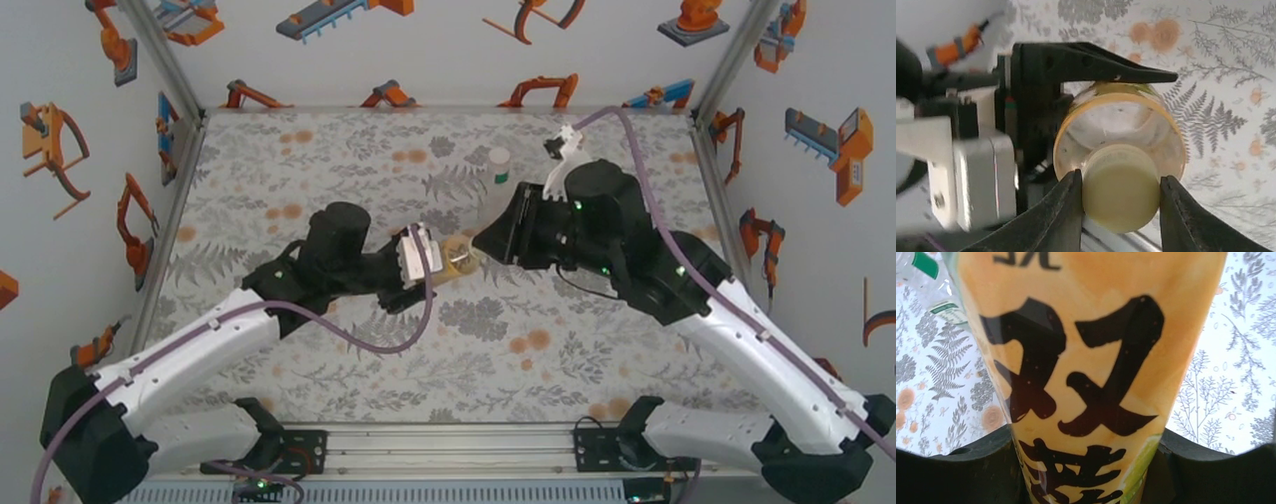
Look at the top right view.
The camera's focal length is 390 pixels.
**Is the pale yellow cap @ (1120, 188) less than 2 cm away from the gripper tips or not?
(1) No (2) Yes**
(2) Yes

